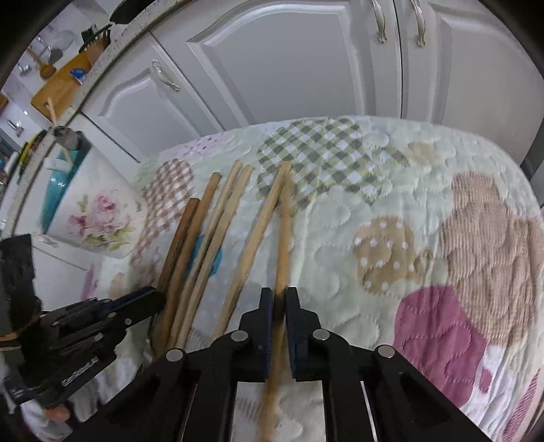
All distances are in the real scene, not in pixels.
the spot at pixel (288, 256) distance from the spot at pixel (158, 84): 52.4 centimeters
deeper object, the spot at pixel (257, 72) vs the spot at pixel (117, 186): the spot at pixel (257, 72)
the spot at pixel (158, 84) camera range: 34.1 centimeters
the spot at pixel (153, 186) vs the spot at pixel (216, 312) closest: the spot at pixel (216, 312)
depth reading for the spot at pixel (288, 256): 13.8 centimeters
measured distance the spot at pixel (257, 72) to the spot at pixel (117, 186): 34.0 centimeters
estimated depth of the spot at pixel (418, 281): 10.1 centimeters
